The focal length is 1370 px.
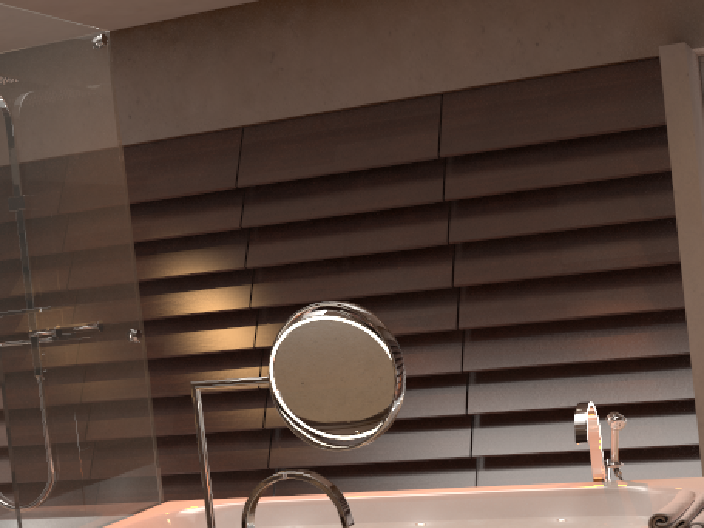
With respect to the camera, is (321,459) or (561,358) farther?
(321,459)

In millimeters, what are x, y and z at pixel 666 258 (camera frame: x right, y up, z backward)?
(1290, 18, -5752)

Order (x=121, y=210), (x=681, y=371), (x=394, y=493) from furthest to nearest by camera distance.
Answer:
1. (x=681, y=371)
2. (x=121, y=210)
3. (x=394, y=493)

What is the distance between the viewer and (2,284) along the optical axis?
409 cm

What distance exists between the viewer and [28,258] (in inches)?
167

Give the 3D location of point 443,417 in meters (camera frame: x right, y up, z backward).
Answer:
(0.41, -0.69, -6.18)

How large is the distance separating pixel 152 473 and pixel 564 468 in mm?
1998

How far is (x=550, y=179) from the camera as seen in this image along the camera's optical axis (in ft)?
19.4

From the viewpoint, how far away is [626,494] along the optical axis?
421 cm

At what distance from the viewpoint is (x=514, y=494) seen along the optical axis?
4.35 metres

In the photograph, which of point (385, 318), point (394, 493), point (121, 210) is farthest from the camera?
point (385, 318)

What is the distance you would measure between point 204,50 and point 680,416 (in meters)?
2.74

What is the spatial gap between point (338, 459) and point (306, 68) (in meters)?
1.80

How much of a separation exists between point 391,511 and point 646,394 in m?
1.74

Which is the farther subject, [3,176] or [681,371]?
[681,371]

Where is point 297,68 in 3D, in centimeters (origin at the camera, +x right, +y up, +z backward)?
(-26, 90, -636)

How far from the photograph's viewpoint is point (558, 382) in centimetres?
597

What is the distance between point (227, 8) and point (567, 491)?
3.15 meters

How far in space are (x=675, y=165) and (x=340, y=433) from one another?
410cm

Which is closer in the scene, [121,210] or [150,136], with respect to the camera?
[121,210]

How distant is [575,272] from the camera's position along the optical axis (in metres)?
5.87

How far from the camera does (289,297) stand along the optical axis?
6.33 m

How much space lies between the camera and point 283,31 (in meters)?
6.38
